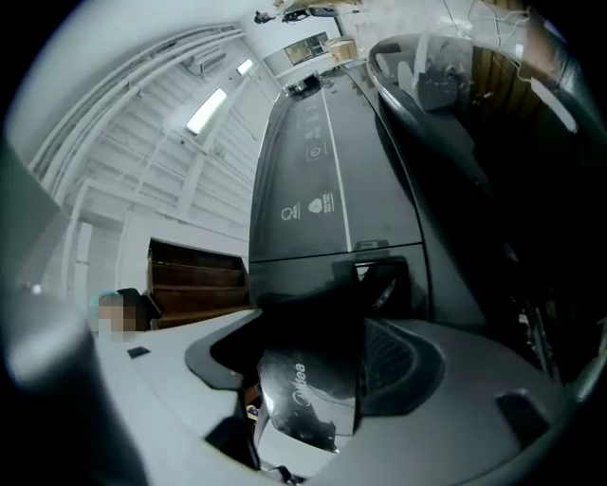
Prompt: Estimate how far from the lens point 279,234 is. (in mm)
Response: 107 millimetres

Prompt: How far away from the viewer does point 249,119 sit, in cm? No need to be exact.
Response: 259 centimetres

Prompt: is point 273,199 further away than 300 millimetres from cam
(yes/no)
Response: No

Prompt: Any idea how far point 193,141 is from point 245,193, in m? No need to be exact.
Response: 1.25 metres

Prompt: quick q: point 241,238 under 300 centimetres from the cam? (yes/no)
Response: Yes

